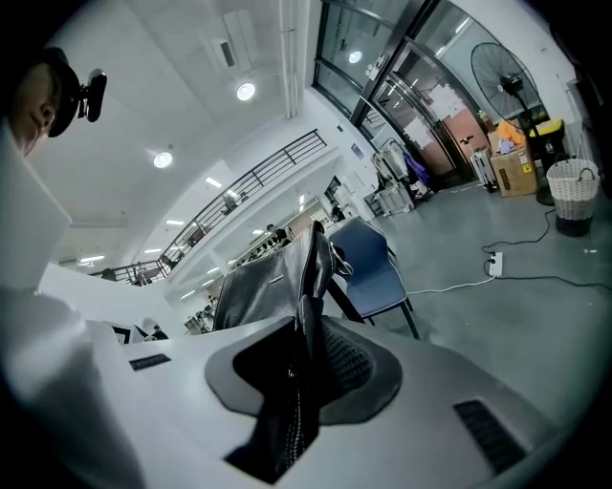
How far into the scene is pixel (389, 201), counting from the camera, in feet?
The camera is 10.3 feet from pixel (389, 201).
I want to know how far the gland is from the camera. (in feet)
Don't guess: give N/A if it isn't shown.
N/A
